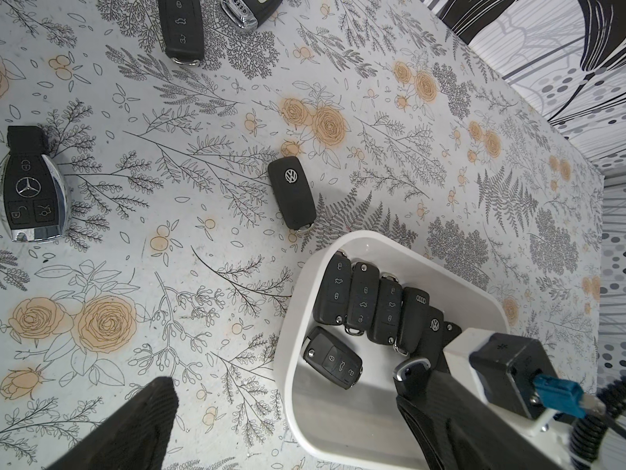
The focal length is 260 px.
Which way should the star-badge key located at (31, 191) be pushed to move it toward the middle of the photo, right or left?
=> right
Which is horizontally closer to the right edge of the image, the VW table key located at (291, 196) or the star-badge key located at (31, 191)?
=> the VW table key
